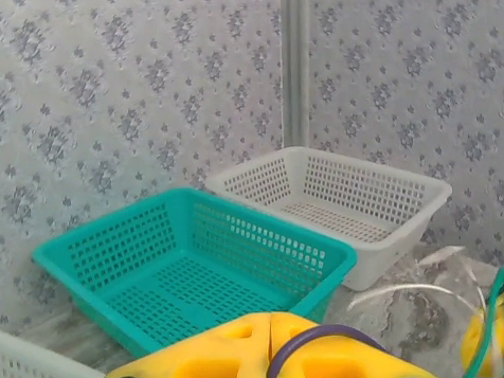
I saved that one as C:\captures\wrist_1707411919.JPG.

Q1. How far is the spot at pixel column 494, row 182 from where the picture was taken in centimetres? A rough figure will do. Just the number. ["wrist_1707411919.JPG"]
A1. 66

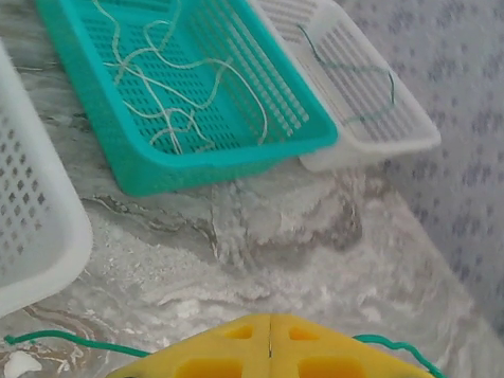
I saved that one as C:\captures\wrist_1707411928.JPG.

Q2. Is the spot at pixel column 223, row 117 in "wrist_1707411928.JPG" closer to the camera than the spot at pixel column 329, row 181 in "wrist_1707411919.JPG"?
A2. yes

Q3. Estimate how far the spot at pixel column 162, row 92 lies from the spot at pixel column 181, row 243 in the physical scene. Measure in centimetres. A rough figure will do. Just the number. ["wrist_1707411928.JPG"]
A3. 21

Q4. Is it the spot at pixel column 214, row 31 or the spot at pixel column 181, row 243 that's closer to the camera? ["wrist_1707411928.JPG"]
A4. spot at pixel column 181, row 243

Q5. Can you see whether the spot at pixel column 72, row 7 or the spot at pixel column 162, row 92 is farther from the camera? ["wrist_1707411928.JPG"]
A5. spot at pixel column 162, row 92

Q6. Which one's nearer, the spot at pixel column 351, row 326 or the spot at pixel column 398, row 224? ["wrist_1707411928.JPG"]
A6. spot at pixel column 351, row 326

